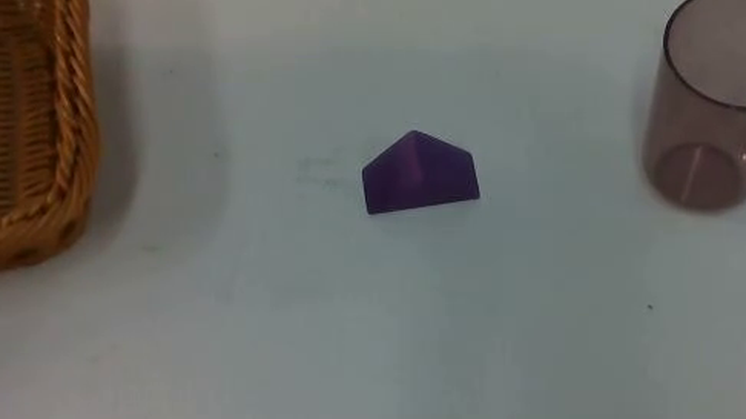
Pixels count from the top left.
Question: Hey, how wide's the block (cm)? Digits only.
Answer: 3.9

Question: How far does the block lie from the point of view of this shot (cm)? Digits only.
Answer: 46.0

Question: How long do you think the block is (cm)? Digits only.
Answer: 5.9

